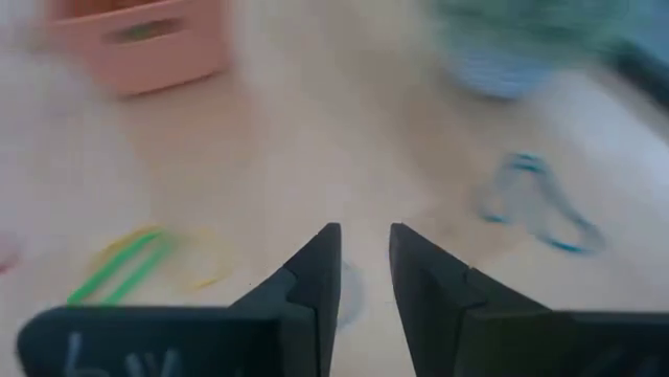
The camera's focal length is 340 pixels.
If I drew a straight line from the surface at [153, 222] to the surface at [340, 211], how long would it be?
about 0.128 m
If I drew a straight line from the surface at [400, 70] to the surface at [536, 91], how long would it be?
about 0.128 m
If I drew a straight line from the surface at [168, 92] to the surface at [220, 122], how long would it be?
about 0.059 m
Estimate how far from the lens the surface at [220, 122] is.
about 0.280 m
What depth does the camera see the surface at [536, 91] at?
about 0.315 m
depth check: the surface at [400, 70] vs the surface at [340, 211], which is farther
the surface at [400, 70]
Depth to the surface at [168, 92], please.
about 0.294 m
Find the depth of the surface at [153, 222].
about 0.231 m
